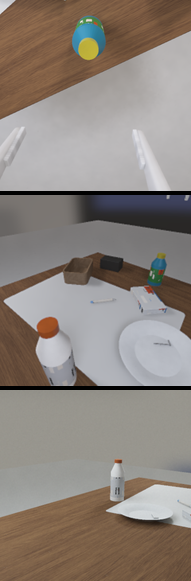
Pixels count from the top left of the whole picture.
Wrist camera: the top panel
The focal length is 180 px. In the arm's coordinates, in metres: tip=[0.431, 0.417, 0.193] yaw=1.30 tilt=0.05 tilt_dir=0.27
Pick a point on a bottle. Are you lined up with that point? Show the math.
Bottle: at (89, 37)
Going straight down, the gripper lands at: (86, 47)
Error right in the picture ≈ 0.003 m
Error up in the picture ≈ 0.011 m
Picture right, in the arm's axes = (cos(yaw), sin(yaw)) = (cos(1.30), sin(1.30)) = (0.267, 0.964)
Picture up, in the arm's axes = (-sin(yaw), cos(yaw)) = (-0.964, 0.267)
Move = error right × picture right + error up × picture up = 0.003 × (0.267, 0.964) + 0.011 × (-0.964, 0.267) = (-0.010, 0.006) m
New position = tip + move = (0.431, 0.417) + (-0.010, 0.006) = (0.421, 0.423) m
Length of the move = √((-0.010)² + 0.006²) = 0.012 m
Lined up (within 0.02 m)? 0.012 < 0.02, so yes
